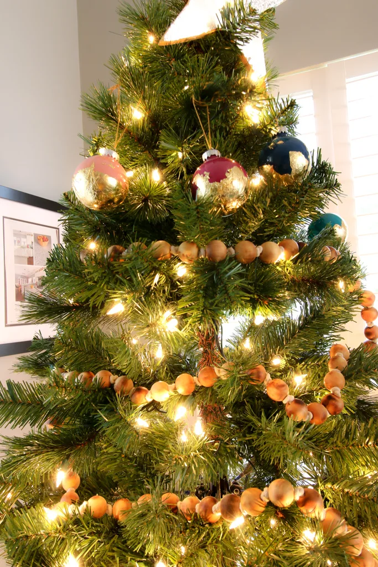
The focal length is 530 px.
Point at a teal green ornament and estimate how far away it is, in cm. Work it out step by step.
Pixel: (325, 222)
Edges: (309, 225), (347, 226)
Span in pixels = sqrt((347 - 309)^2 + (226 - 225)^2) = 38 px
Actual span ≈ 6.2 cm
Distance = focal length * actual span / span in pixels = 530 * 6.2 / 38 = 86.5 cm
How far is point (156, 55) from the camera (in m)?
0.74
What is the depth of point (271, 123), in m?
0.77
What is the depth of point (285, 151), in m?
0.69
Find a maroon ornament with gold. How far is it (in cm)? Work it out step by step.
Pixel: (220, 181)
Edges: (202, 155), (242, 204)
Span in pixels = sqrt((242 - 202)^2 + (204 - 155)^2) = 63 px
Actual span ≈ 7.6 cm
Distance = focal length * actual span / span in pixels = 530 * 7.6 / 63 = 63.9 cm
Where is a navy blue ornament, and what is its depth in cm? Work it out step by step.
Pixel: (284, 159)
Edges: (258, 161), (310, 156)
Span in pixels = sqrt((310 - 258)^2 + (161 - 156)^2) = 52 px
Actual span ≈ 6.8 cm
Distance = focal length * actual span / span in pixels = 530 * 6.8 / 52 = 69.3 cm
